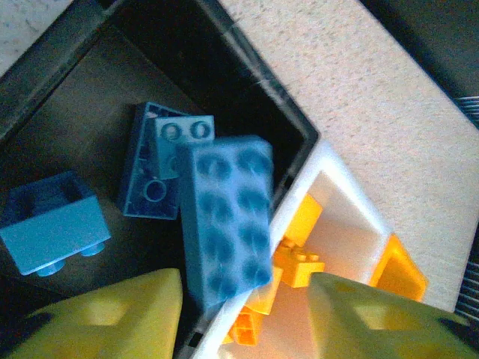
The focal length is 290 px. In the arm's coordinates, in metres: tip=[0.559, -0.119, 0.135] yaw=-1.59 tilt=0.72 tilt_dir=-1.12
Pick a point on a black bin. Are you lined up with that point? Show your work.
Black bin: pixel (277, 97)
Spot straight below the gripper: (213, 265)
Error right in the image ≈ 0.050 m
Error up in the image ≈ 0.065 m
Image right, in the arm's axes = (cos(yaw), sin(yaw)) = (cos(-1.59), sin(-1.59)) = (-0.019, -1.000)
Image up, in the arm's axes = (-sin(yaw), cos(yaw)) = (1.000, -0.019)
Move = error right · image right + error up · image up = 0.050 · (-0.019, -1.000) + 0.065 · (1.000, -0.019) = (0.064, -0.051) m
New position = tip + move = (0.559, -0.119) + (0.064, -0.051) = (0.623, -0.170) m
Length of the move = √(0.064² + (-0.051)²) = 0.082 m
Lined up (within 0.02 m)? 0.082 ≥ 0.02, so no
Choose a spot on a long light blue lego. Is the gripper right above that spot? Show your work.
Long light blue lego: pixel (224, 217)
Spot straight below the gripper: (213, 265)
Error right in the image ≈ 0.006 m
Error up in the image ≈ 0.017 m
Image right, in the arm's axes = (cos(yaw), sin(yaw)) = (cos(-1.59), sin(-1.59)) = (-0.019, -1.000)
Image up, in the arm's axes = (-sin(yaw), cos(yaw)) = (1.000, -0.019)
Move = error right · image right + error up · image up = 0.006 · (-0.019, -1.000) + 0.017 · (1.000, -0.019) = (0.017, -0.006) m
New position = tip + move = (0.559, -0.119) + (0.017, -0.006) = (0.576, -0.125) m
Length of the move = √(0.017² + (-0.006)²) = 0.018 m
Lined up (within 0.02 m)? 0.018 < 0.02, so yes
